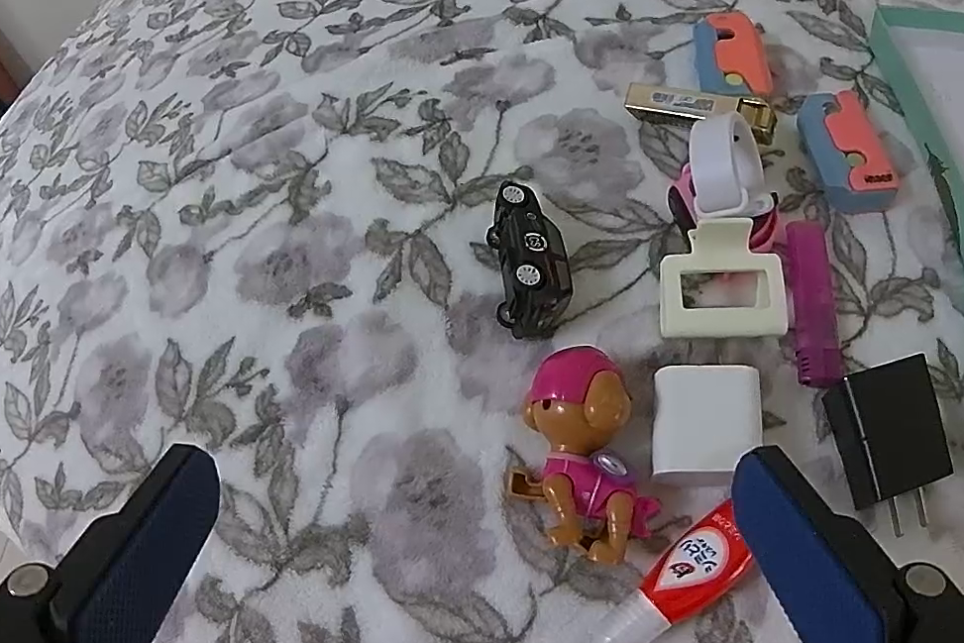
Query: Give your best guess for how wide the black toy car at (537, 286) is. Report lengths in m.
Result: ~0.029 m
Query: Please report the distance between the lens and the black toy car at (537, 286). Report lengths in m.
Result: ~0.248 m
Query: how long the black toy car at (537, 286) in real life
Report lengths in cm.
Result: ~7.1 cm
